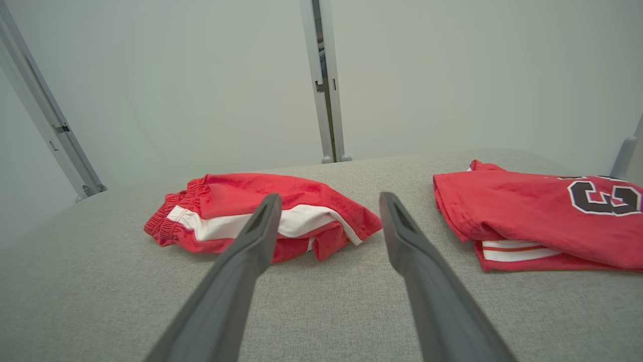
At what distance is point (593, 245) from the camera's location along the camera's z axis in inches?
8.79

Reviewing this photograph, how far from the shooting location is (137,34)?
30.71 inches

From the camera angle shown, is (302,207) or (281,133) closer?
(302,207)

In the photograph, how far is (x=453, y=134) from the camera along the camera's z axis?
843 mm

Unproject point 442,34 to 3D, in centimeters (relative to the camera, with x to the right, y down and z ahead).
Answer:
(35.8, -42.8, 71.3)

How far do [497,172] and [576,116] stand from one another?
0.760m

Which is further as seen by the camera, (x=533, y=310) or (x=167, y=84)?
(x=167, y=84)

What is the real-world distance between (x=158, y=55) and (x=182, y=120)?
0.220 meters

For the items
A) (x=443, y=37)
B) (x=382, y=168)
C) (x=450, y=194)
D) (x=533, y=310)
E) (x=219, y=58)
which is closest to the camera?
(x=533, y=310)

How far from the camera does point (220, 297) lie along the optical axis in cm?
6.2

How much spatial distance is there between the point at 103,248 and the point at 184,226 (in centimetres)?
17.1

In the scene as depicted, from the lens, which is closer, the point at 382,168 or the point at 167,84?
the point at 382,168

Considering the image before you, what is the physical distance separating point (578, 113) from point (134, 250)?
4.006ft

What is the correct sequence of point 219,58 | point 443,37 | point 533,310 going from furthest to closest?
point 219,58 → point 443,37 → point 533,310

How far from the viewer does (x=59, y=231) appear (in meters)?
0.434

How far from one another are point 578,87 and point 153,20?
135.2 centimetres

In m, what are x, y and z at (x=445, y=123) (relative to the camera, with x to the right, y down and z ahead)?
(0.422, -0.193, 0.830)

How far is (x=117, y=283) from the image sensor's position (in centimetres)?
29.7

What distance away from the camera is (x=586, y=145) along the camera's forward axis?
0.806 m

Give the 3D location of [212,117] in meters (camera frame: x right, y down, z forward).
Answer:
(-0.389, -0.227, 0.892)

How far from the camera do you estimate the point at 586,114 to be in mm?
763

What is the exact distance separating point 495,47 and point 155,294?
981 millimetres

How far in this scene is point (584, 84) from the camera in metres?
0.724
